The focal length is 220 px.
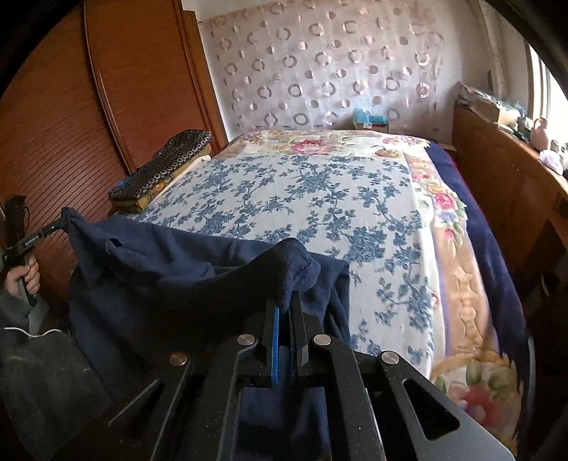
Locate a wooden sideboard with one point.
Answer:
(503, 184)

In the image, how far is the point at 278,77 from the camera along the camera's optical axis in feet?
5.52

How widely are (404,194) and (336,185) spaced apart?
10.4 cm

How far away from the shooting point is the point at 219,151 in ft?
4.75

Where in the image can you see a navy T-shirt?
[166,262]

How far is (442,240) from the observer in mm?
502

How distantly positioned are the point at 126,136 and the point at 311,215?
97.3 centimetres

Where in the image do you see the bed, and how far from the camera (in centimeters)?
(319,198), 30.9 centimeters

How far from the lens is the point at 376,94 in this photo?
1.56 metres

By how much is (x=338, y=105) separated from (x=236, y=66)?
3.588ft

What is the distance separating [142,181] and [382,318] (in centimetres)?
50.4

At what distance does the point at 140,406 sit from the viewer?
42 mm

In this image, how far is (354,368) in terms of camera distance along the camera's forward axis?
6.1 cm

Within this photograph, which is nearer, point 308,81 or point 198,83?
point 198,83

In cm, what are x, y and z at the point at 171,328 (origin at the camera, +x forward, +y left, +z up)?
(15.8, 9.1, -6.9)

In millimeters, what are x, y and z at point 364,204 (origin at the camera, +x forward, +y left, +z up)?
(282, -109, 53)

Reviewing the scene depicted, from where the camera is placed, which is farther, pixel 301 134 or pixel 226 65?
pixel 226 65

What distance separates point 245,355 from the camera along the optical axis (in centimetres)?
7.2

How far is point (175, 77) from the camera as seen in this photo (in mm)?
897

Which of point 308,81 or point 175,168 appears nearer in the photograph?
point 175,168
